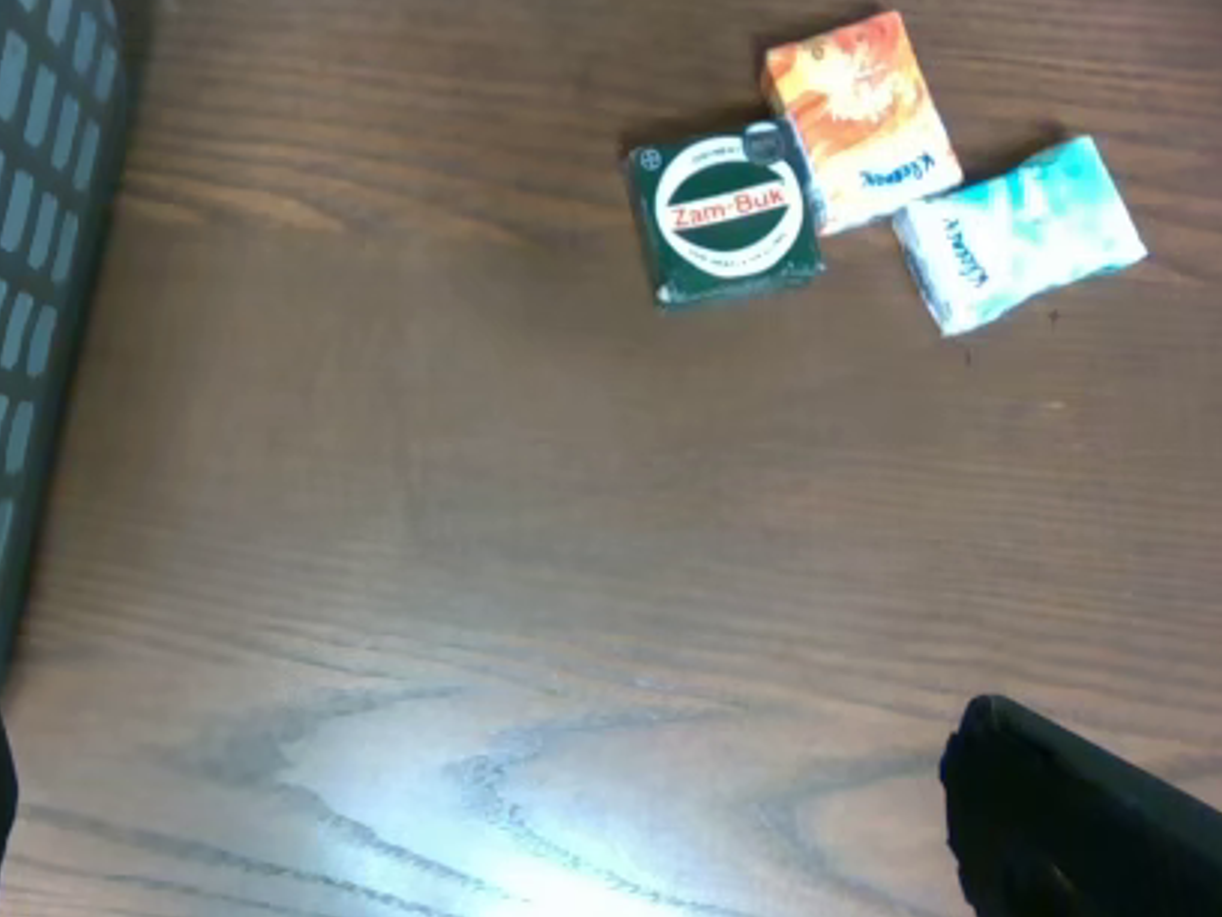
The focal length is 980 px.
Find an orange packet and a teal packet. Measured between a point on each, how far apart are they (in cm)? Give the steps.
Orange packet: at (843, 76), depth ≈ 37.2 cm
Teal packet: at (1022, 232), depth ≈ 35.4 cm
Offset in the image plane ≈ 8.6 cm
Depth offset = 37.2 - 35.4 = 1.8 cm
Distance = √(offset in the image plane² + depth offset²) = √(8.6² + 1.8²) = 8.8 cm
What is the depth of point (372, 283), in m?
0.40
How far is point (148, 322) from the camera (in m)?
0.41
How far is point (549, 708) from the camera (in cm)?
37.8
